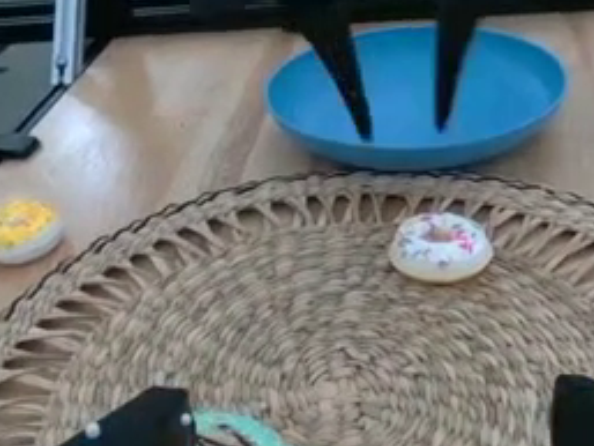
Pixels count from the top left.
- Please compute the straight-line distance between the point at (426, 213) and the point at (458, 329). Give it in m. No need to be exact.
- about 0.07 m
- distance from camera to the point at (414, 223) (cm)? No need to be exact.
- about 37 cm
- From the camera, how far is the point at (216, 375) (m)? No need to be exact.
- about 0.32 m
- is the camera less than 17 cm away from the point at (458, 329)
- no
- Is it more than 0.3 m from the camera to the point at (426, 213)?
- yes
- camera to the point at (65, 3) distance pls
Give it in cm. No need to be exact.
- about 67 cm
